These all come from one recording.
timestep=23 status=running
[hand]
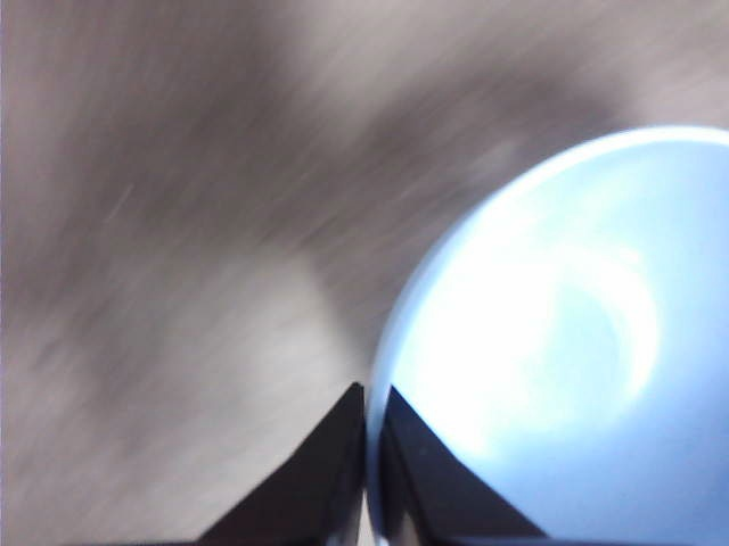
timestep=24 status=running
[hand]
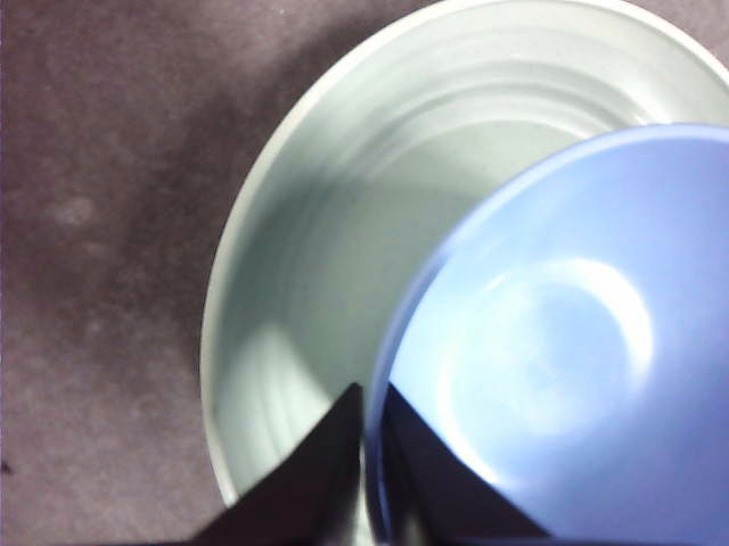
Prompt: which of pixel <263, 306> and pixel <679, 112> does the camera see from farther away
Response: Pixel <679, 112>.

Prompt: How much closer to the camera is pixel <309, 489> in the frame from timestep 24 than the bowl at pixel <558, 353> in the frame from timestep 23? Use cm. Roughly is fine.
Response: 9 cm.

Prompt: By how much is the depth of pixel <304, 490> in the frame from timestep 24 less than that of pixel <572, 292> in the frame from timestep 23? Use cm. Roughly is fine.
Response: 9 cm.

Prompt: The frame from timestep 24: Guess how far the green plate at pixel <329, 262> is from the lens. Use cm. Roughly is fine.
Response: 15 cm.

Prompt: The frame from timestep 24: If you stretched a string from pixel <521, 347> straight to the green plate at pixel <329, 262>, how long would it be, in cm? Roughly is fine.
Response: 7 cm.

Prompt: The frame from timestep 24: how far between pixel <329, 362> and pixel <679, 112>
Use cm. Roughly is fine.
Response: 14 cm.

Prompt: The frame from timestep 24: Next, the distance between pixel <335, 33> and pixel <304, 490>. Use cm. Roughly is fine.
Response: 13 cm.

